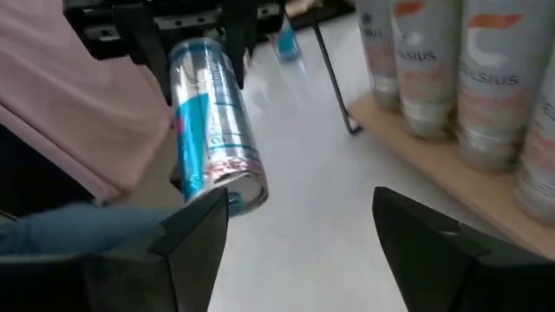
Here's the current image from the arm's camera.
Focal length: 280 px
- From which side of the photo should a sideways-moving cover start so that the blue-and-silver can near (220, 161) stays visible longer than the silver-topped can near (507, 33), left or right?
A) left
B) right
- B) right
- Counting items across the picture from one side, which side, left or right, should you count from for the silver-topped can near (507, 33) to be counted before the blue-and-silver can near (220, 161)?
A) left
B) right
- B) right
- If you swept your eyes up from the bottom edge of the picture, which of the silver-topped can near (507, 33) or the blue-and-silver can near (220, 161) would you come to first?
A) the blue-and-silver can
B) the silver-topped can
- A) the blue-and-silver can
